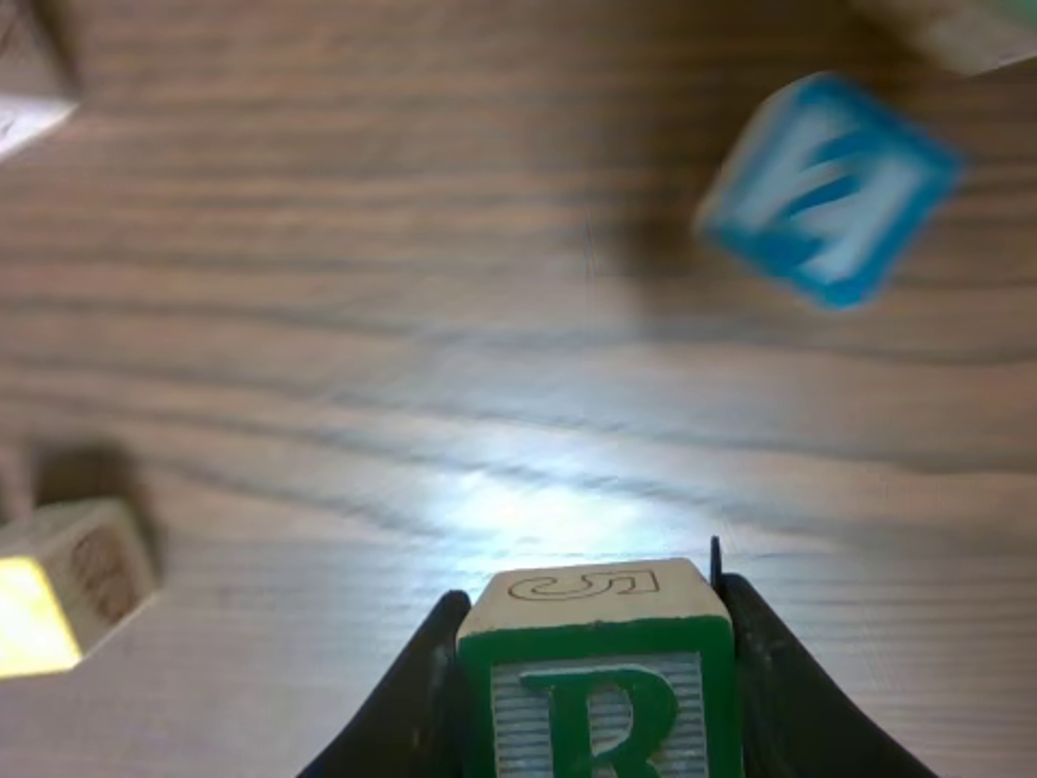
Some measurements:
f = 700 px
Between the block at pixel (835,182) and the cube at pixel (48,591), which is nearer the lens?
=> the block
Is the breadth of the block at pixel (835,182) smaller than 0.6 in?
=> nope
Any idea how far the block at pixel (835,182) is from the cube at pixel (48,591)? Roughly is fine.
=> approx. 7 in
